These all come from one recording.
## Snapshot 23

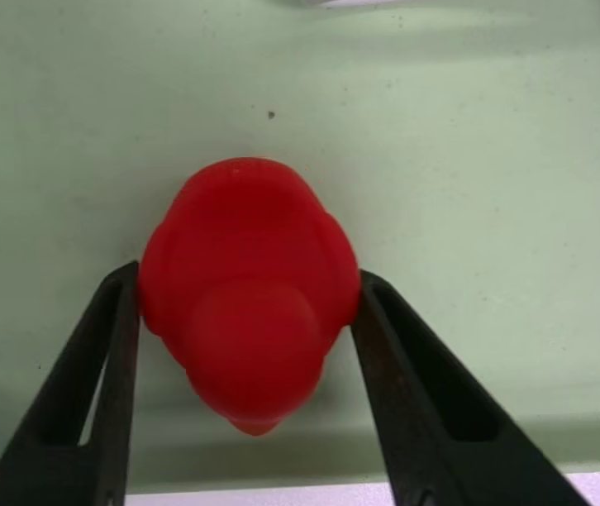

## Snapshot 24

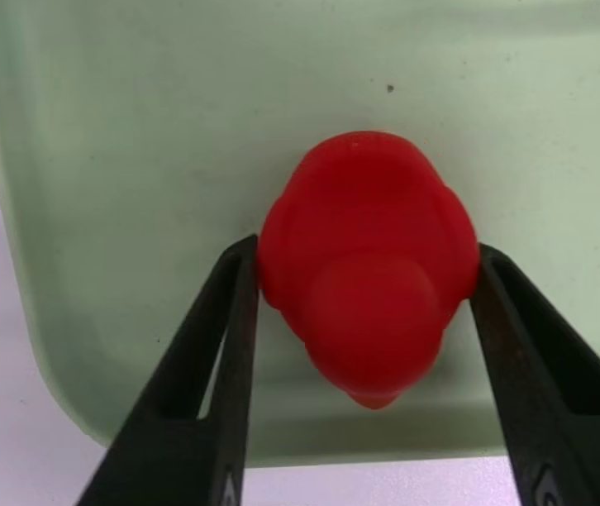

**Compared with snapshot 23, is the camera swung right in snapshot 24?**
no

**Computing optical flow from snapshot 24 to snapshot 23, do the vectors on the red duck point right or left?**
left

